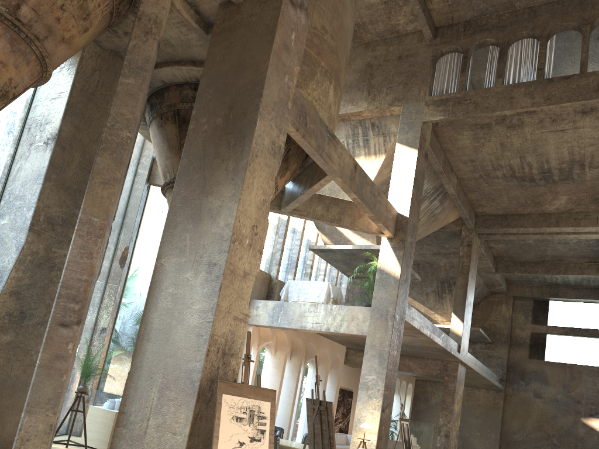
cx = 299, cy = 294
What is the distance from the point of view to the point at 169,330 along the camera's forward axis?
5759 mm

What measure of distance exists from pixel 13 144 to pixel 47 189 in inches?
1166

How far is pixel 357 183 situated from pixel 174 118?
3768 mm

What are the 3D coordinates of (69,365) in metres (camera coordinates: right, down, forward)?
(-2.52, 0.78, 5.63)

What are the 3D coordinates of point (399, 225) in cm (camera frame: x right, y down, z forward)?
(241, -166, 1240)

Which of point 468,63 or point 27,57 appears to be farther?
point 468,63

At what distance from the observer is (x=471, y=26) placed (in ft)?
42.4

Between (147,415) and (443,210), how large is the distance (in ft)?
48.9

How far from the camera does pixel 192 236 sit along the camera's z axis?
19.6ft

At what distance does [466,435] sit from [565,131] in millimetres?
17083

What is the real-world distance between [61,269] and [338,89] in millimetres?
6007

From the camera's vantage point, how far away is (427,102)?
42.5ft

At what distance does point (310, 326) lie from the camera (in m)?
13.3

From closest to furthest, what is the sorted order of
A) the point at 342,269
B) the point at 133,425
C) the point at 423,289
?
the point at 133,425, the point at 342,269, the point at 423,289

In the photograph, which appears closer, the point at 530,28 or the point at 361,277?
the point at 530,28

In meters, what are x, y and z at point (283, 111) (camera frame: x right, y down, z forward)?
(-0.20, -2.28, 6.43)

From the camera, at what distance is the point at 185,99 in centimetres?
879

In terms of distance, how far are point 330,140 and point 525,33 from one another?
6545 mm

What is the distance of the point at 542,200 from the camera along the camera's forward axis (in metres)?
17.1

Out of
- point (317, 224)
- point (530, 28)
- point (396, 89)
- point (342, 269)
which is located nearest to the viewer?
point (530, 28)

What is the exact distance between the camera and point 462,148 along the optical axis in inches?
584

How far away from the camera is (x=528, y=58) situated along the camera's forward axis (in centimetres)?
1228

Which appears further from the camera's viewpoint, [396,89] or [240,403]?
[396,89]
